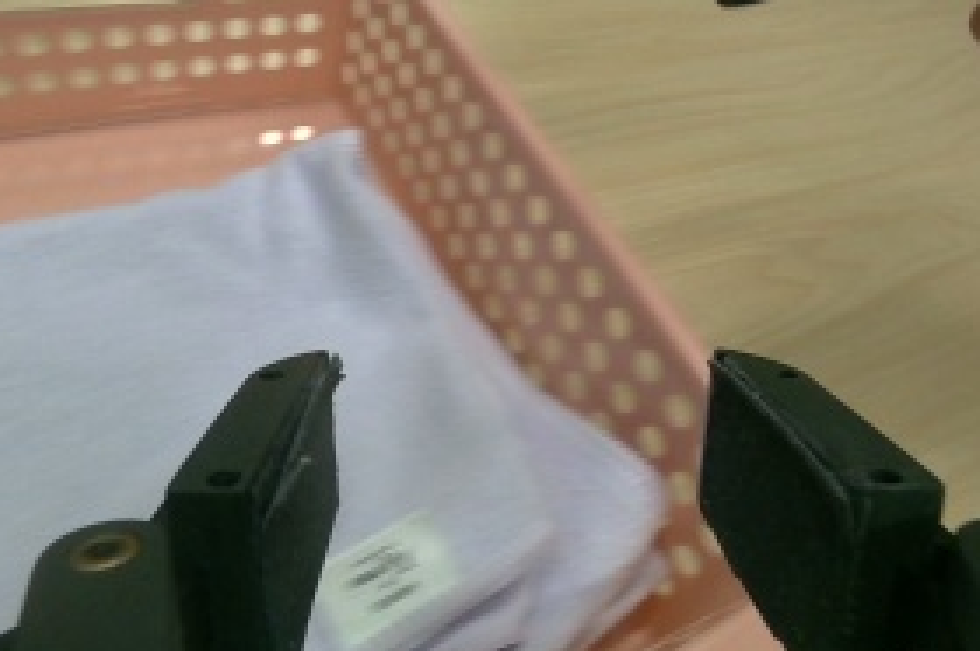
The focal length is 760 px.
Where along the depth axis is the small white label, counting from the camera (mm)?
170mm
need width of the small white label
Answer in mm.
19mm
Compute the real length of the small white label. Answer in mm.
31mm
